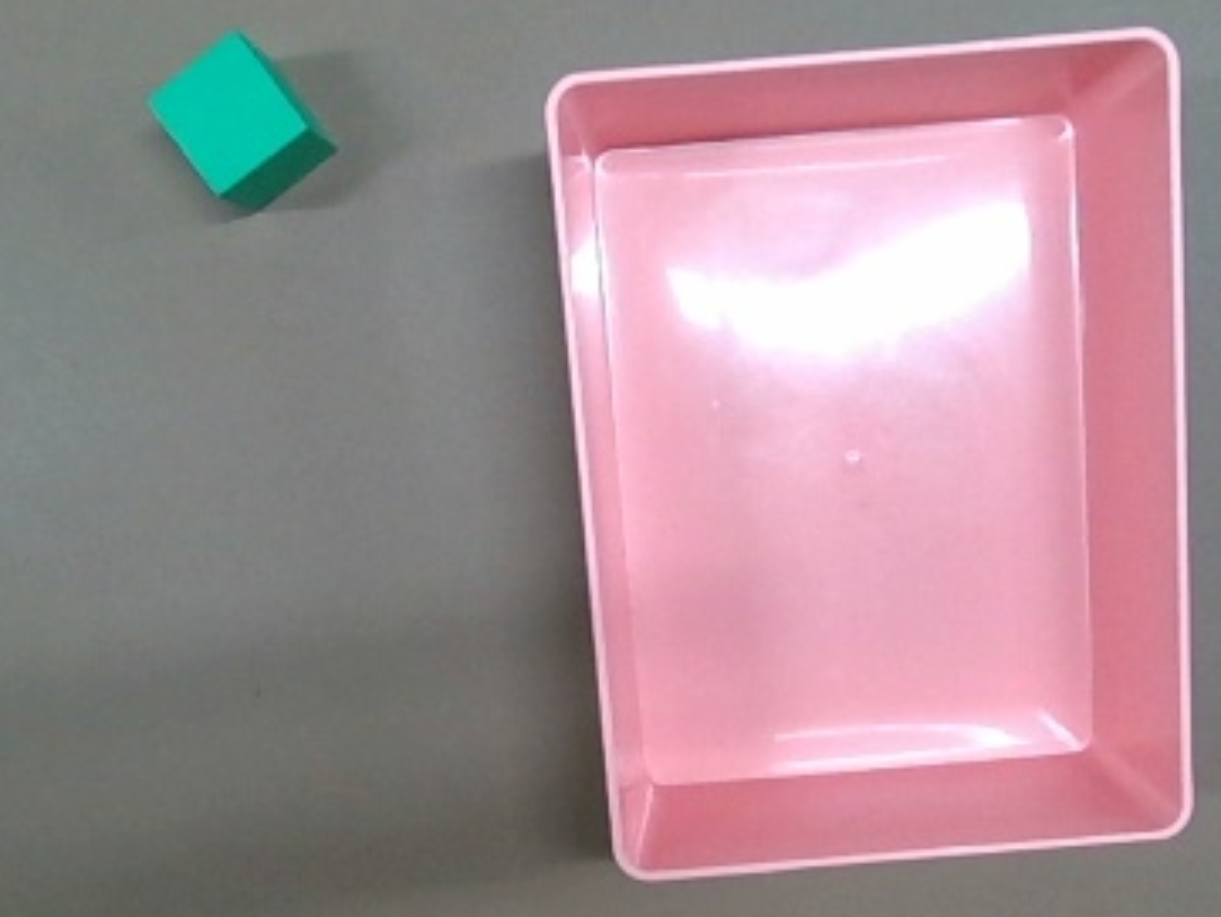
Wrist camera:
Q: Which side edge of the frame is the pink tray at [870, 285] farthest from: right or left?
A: left
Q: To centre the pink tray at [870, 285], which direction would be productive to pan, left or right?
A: right
